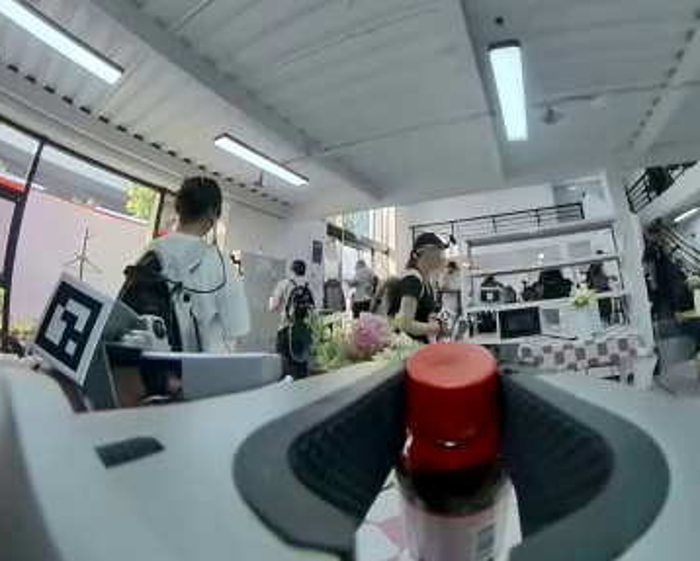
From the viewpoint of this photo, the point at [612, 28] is 101.5 centimetres away.
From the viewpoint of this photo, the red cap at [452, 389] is 9.2 centimetres away.
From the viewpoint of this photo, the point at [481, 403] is 9.3 centimetres away.
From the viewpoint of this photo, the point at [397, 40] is 165.8 centimetres away.
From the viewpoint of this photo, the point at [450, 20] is 125.0 centimetres away.
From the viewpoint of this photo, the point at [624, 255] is 250.6 centimetres away.
